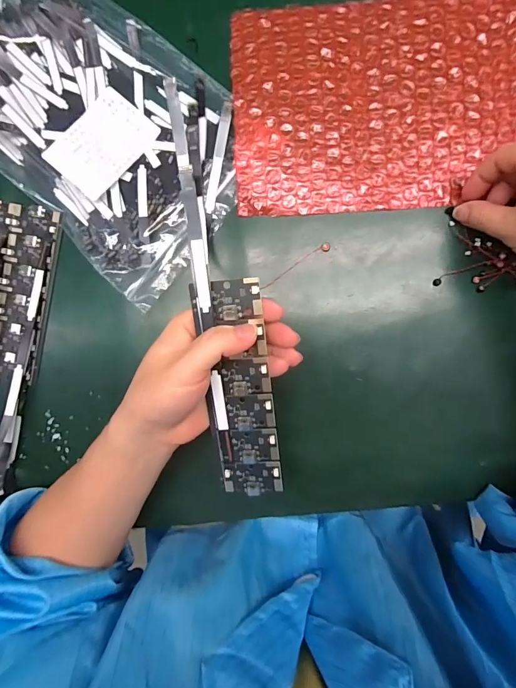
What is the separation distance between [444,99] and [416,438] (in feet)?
0.75

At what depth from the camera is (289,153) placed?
0.25 m

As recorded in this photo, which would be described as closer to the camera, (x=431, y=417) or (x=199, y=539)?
(x=431, y=417)

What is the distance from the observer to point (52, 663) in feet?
0.60

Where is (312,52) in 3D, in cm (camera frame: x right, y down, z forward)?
(3.7, -19.8, 25.1)

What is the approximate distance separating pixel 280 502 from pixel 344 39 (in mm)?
327

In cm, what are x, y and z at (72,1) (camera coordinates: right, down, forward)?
(-13.1, -24.2, 26.1)

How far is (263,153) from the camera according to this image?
9.95 inches

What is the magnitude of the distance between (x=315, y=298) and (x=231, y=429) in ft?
0.35

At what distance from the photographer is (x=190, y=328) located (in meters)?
0.21

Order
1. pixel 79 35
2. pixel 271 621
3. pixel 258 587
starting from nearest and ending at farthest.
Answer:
pixel 271 621 < pixel 258 587 < pixel 79 35

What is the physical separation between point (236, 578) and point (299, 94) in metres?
0.32

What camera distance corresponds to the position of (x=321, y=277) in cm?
25.8

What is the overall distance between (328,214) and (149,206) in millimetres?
126

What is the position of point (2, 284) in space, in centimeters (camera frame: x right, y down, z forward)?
(-19.5, -4.5, 28.2)

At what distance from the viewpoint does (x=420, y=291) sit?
25.3 cm

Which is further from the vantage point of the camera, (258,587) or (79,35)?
(79,35)

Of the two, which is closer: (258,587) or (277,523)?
(258,587)

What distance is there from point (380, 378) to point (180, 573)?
0.18 metres

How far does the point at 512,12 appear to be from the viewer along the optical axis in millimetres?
241

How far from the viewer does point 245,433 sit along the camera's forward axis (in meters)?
0.22

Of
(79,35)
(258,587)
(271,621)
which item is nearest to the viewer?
(271,621)

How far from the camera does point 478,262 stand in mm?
246
